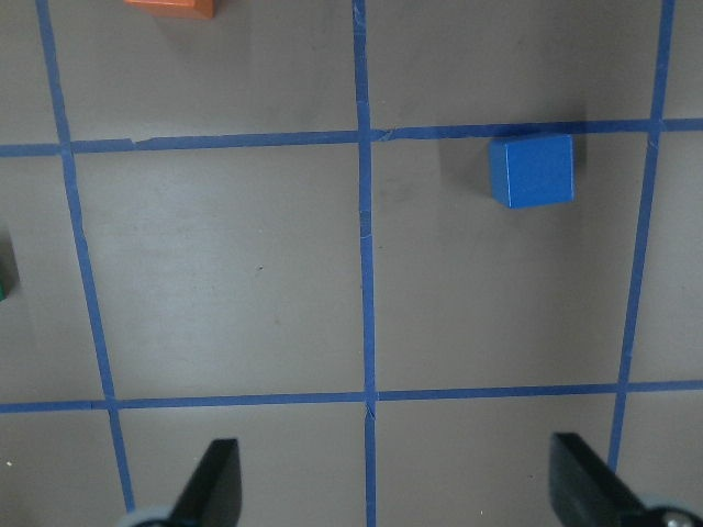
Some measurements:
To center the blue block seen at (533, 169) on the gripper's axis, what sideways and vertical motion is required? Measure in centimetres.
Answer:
11.9 cm to the right / 10.7 cm up.
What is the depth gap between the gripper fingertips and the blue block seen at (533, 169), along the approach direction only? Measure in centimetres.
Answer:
22.4 cm.
